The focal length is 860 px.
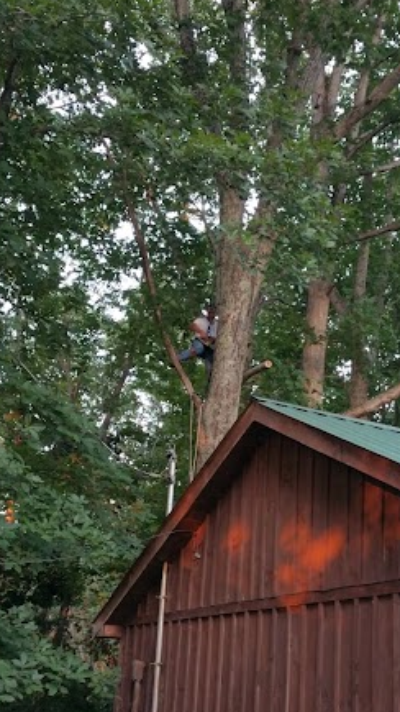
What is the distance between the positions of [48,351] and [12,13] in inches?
181

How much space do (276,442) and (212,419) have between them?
3422 millimetres

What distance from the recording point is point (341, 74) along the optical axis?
16.6 metres

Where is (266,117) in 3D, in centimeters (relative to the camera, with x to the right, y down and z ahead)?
(88, -311, 1166)

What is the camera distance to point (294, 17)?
13.3 meters

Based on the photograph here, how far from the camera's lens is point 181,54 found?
36.8 ft

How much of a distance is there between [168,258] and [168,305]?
3.49 ft

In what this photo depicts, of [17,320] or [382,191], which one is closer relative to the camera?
[17,320]

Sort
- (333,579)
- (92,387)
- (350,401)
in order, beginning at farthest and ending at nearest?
(92,387) > (350,401) > (333,579)

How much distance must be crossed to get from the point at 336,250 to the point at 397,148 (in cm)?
726

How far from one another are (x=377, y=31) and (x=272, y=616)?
12607 mm

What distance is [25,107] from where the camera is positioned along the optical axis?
1321cm

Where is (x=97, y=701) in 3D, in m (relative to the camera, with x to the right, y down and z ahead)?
(-1.87, 6.26, 15.21)

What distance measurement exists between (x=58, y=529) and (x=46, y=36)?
19.4ft

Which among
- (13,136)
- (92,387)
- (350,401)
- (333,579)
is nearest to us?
(333,579)

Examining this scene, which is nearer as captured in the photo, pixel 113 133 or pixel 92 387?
pixel 113 133

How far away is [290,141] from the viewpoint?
1127 centimetres

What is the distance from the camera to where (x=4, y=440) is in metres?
10.6

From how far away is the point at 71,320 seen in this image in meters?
14.3

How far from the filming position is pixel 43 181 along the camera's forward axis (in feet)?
40.5

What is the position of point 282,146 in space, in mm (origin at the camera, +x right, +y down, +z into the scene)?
(1070, -2669, 11374)

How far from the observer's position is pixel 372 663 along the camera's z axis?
6.13 m
